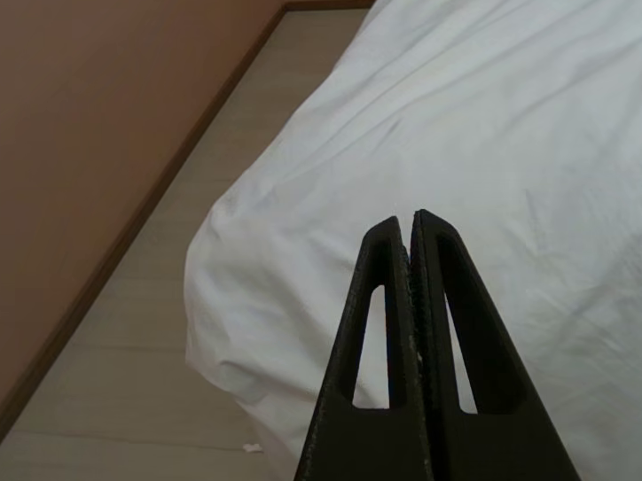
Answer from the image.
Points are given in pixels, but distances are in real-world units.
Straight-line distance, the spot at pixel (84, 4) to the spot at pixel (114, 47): 132 millimeters.
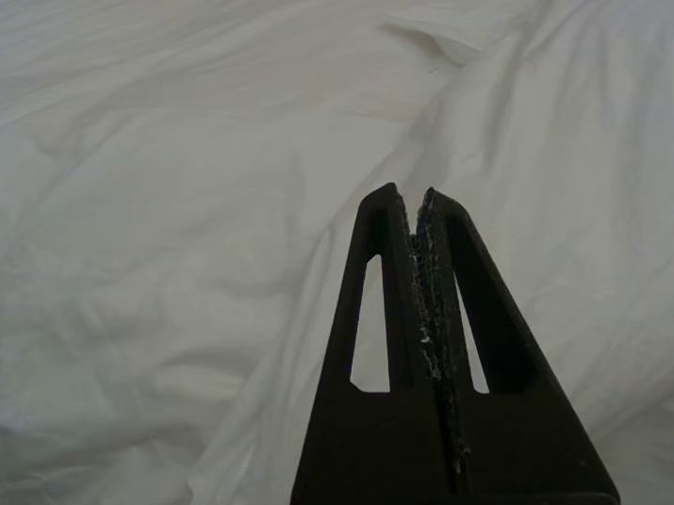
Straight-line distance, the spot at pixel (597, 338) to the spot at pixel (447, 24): 389 millimeters.
